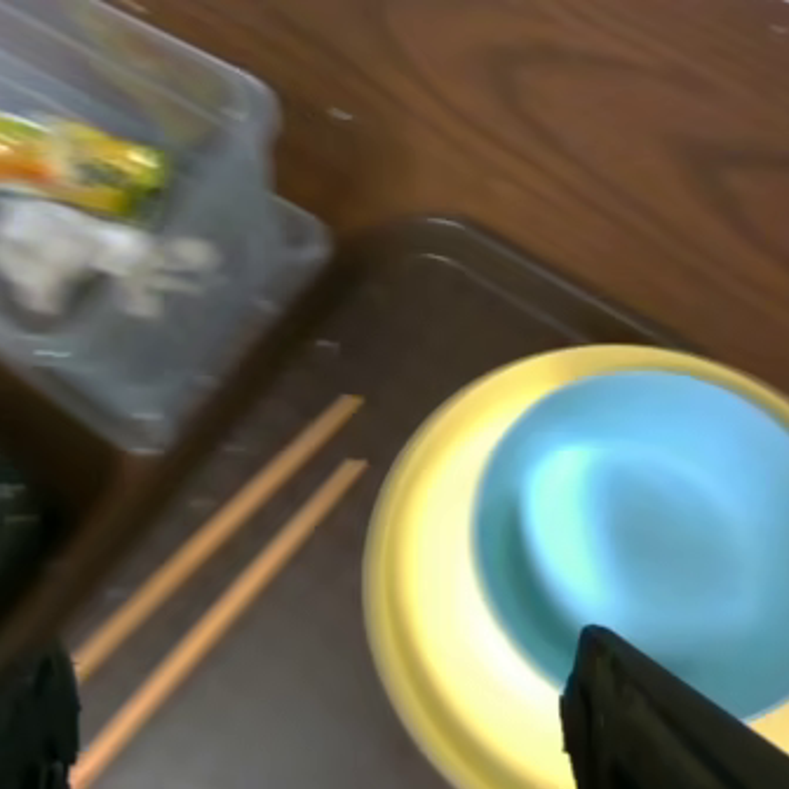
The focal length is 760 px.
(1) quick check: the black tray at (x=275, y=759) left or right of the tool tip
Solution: left
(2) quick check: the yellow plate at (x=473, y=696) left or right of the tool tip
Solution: right
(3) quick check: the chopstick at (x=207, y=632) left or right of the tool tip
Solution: left
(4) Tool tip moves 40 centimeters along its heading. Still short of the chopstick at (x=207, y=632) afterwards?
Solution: no
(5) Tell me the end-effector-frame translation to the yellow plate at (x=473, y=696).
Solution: 6.1 centimeters right, 14.3 centimeters down and 14.6 centimeters forward
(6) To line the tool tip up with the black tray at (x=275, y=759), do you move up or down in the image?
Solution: down
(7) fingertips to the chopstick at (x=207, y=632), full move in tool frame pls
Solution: 4.2 centimeters left, 13.6 centimeters down and 17.3 centimeters forward
